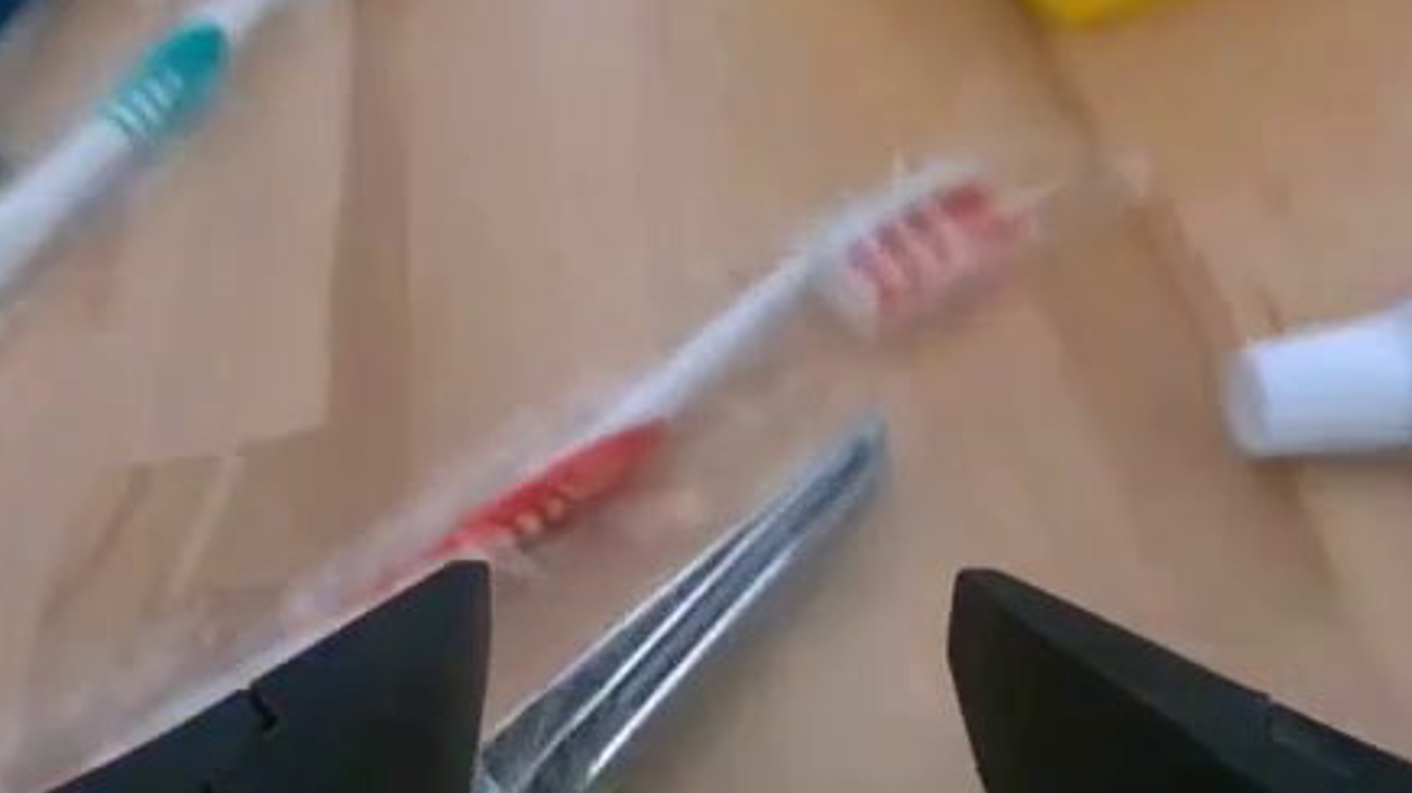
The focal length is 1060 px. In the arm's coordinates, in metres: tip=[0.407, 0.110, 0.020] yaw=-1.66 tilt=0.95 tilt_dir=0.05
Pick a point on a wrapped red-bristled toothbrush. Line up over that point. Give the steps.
Wrapped red-bristled toothbrush: at (552, 493)
Where the gripper would land: (775, 713)
Offset right in the picture ≈ -0.031 m
Offset up in the picture ≈ 0.034 m
Picture right, in the arm's axes = (cos(yaw), sin(yaw)) = (cos(-1.66), sin(-1.66)) = (-0.089, -0.996)
Picture up, in the arm's axes = (-sin(yaw), cos(yaw)) = (0.996, -0.089)
Move = offset right · picture right + offset up · picture up = -0.031 · (-0.089, -0.996) + 0.034 · (0.996, -0.089) = (0.037, 0.028) m
New position = tip + move = (0.407, 0.110) + (0.037, 0.028) = (0.444, 0.138) m
Length of the move = √(0.037² + 0.028²) = 0.046 m
Lined up before moving (within 0.02 m)? 0.046 ≥ 0.02, so no
